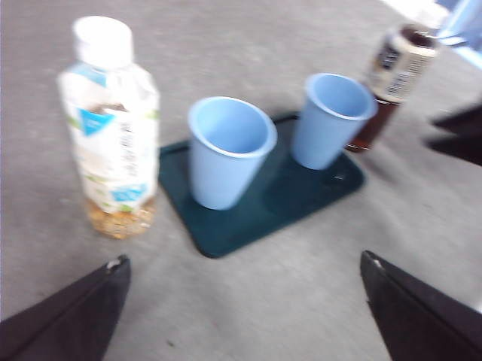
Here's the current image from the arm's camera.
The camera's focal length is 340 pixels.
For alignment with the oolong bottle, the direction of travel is left.
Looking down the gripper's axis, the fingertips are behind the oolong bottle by 12.5 cm.
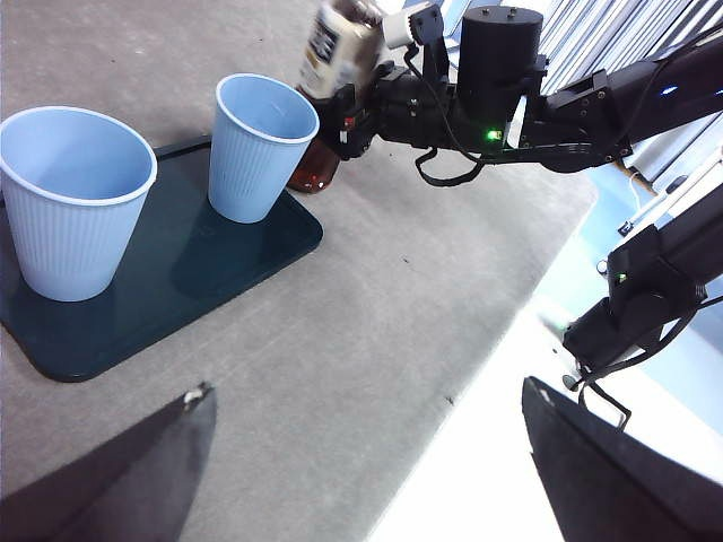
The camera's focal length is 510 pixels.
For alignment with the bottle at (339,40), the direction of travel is left.
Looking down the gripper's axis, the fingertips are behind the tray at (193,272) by 28.0 cm.
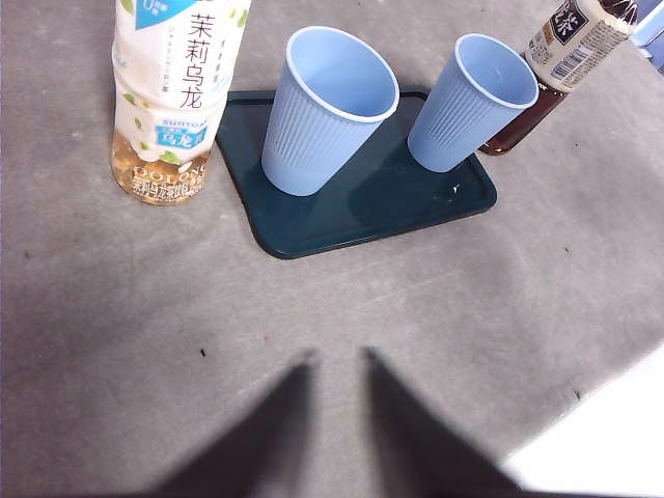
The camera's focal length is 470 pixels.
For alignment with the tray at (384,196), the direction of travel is right.
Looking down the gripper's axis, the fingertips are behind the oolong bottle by 15.6 cm.
